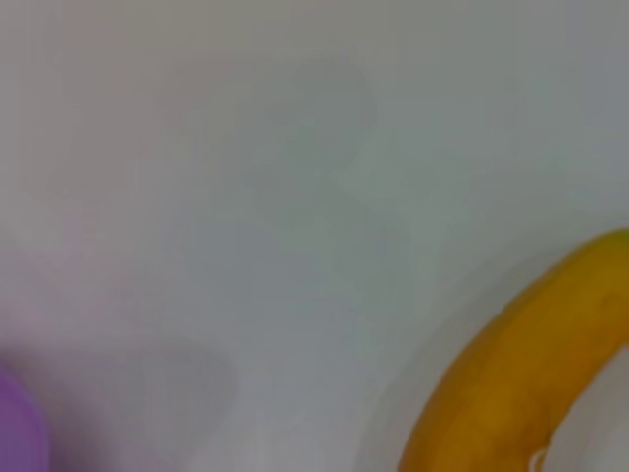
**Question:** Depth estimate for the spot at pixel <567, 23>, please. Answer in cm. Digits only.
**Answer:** 34.3

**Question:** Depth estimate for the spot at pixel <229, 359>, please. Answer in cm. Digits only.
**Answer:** 23.6

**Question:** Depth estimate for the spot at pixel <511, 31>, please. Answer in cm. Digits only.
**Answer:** 33.8

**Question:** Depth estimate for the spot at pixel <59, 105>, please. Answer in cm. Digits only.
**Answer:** 30.2

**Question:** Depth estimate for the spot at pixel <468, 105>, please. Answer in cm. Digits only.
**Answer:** 30.9

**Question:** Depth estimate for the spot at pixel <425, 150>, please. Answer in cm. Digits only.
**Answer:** 29.2

